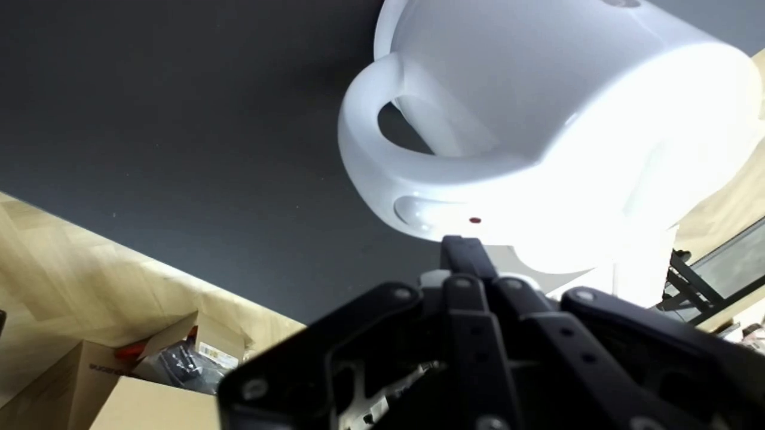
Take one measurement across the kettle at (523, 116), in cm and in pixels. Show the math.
Actual size ≈ 19.3 cm
Edges: (373, 61), (718, 189)
Apparent size = sqrt((718 - 373)^2 + (189 - 61)^2) = 368 px
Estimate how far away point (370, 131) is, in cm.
20.4
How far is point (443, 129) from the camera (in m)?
0.233
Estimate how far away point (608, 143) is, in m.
0.172
